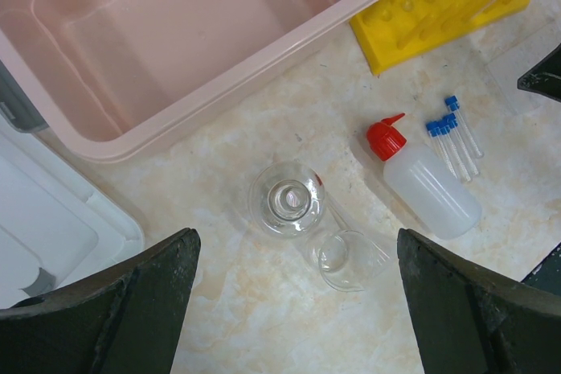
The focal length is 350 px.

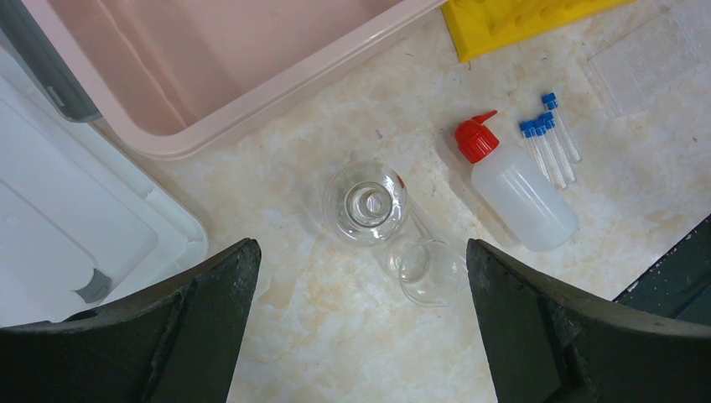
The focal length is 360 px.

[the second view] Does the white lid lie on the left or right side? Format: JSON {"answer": "left"}
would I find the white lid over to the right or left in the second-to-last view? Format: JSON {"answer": "left"}
